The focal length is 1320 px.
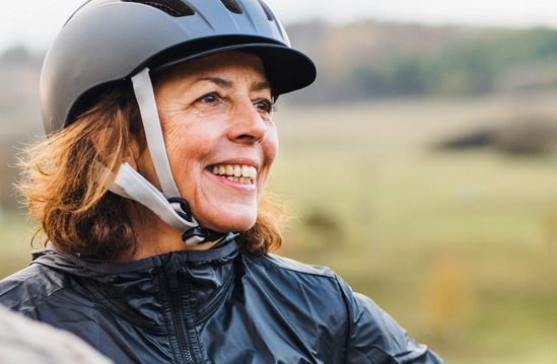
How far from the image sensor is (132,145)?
152 inches

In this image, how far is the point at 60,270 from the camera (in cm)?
360

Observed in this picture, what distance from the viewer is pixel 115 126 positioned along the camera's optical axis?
3869 mm

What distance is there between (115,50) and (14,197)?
76 centimetres

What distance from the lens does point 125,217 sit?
379cm

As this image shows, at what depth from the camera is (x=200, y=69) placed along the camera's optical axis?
388 cm

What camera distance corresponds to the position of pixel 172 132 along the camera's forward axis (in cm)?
380

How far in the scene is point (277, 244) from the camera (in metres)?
4.07

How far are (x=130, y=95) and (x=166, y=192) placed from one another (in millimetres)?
354

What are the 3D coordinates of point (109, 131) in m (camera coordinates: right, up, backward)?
(-0.50, 0.15, -3.87)

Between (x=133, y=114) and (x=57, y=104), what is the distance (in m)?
0.30

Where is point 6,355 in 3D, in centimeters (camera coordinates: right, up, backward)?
(-43, -28, -208)

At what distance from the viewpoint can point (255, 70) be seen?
3.98 m

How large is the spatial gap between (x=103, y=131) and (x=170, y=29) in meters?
0.36

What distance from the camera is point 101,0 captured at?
13.6 feet

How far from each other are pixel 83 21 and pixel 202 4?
0.39 meters

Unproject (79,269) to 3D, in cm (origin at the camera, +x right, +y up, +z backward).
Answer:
(-54, -24, -356)

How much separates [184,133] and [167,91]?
0.16 m
